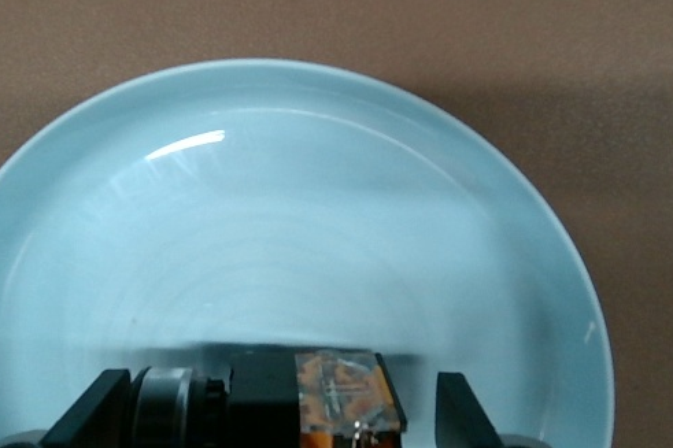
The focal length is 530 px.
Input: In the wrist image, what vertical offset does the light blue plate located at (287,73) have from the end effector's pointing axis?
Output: up 9.6 centimeters
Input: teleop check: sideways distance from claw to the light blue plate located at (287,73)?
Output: right 0.3 centimeters
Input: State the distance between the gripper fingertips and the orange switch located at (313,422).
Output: 4.1 centimeters
